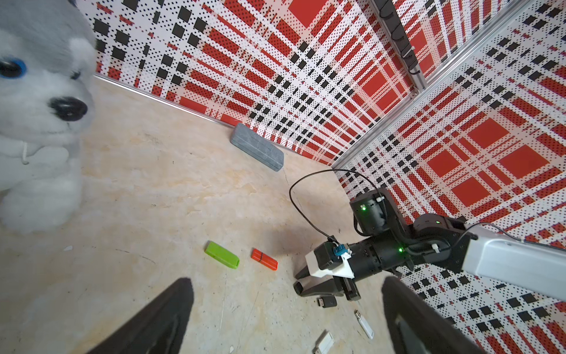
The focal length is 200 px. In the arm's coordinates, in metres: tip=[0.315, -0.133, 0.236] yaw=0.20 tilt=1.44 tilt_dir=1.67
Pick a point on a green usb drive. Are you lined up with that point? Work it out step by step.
Green usb drive: pixel (215, 250)
Spot straight below the gripper: below the picture
Gap right in the picture ≈ 0.023 m
Gap up in the picture ≈ 0.145 m
Picture right, in the arm's axes = (cos(yaw), sin(yaw)) = (cos(0.20), sin(0.20)) = (0.980, 0.199)
Picture up, in the arm's axes = (-sin(yaw), cos(yaw)) = (-0.199, 0.980)
Move = gap right · picture right + gap up · picture up = 0.023 · (0.980, 0.199) + 0.145 · (-0.199, 0.980) = (-0.006, 0.147) m
New position = tip + move = (0.315, -0.133) + (-0.006, 0.147) = (0.309, 0.014) m
Length of the move = √((-0.006)² + 0.147²) = 0.147 m
Lined up (within 0.02 m)? 0.147 ≥ 0.02, so no
